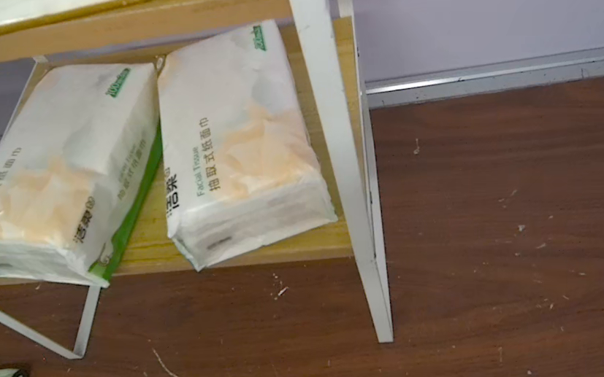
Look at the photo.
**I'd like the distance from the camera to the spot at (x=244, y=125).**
26.8 cm or so.

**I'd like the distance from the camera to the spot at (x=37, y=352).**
47.9 cm or so.

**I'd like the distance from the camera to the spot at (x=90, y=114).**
29.1 cm or so.

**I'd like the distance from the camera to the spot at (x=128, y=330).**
47.6 cm or so.

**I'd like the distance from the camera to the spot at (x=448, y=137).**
53.2 cm or so.

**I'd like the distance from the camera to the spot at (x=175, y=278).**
49.6 cm or so.

